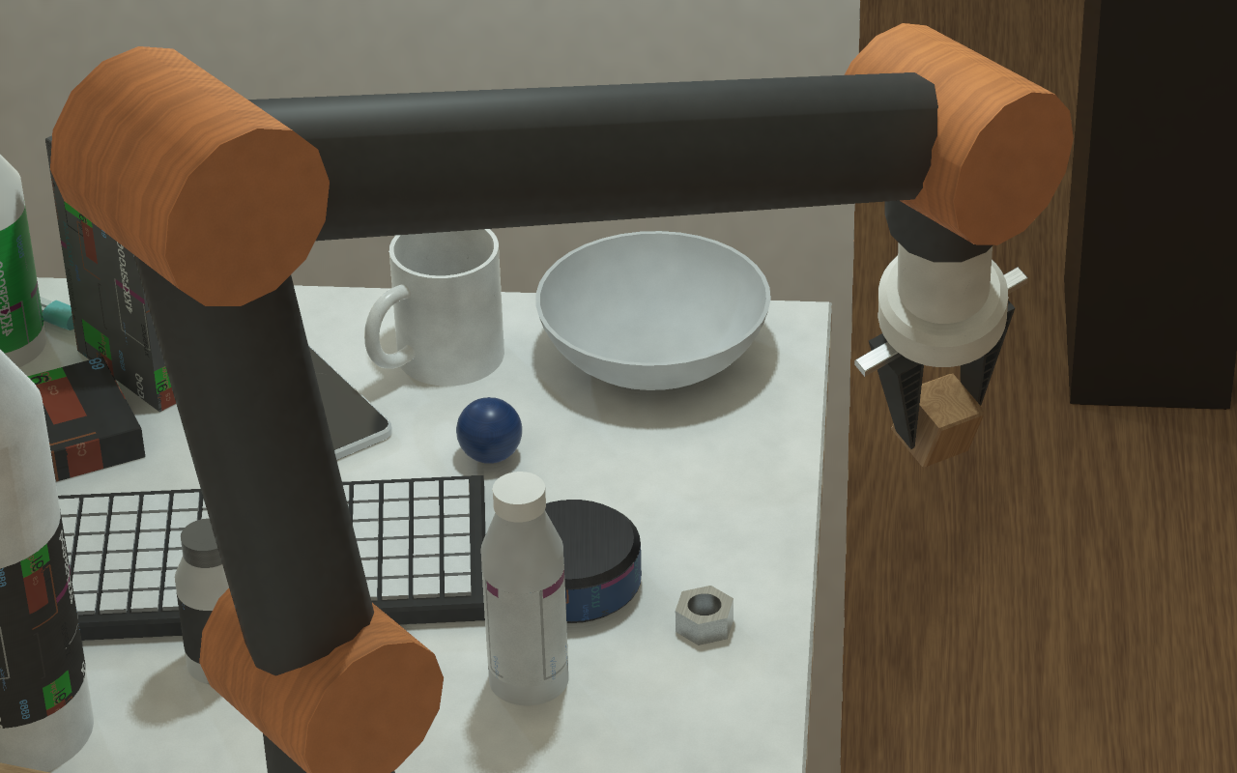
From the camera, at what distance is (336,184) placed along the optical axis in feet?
4.658

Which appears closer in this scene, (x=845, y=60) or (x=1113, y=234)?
(x=845, y=60)

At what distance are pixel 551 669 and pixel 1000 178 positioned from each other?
0.430 meters

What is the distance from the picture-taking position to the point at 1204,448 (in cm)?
337.7

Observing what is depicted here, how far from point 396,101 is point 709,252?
73.8cm

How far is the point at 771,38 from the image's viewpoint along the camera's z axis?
244.5 centimetres

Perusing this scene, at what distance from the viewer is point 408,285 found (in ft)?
6.840

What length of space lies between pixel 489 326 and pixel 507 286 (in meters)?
0.496

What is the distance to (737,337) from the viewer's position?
84.02 inches

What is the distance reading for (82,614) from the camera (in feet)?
6.300

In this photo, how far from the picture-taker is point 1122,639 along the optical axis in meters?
3.134

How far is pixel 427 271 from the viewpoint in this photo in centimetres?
214.9

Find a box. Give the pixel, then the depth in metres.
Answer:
(87, 419), 2.061 metres

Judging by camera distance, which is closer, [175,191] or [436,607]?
[175,191]

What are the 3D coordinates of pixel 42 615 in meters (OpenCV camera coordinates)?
(-0.322, 0.128, 1.771)

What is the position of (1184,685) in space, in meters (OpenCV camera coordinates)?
(0.550, 0.291, 3.077)

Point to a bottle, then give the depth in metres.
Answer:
(524, 594), 1.816 metres

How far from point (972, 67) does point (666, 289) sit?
1.916 feet

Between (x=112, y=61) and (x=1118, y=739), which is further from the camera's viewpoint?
(x=1118, y=739)
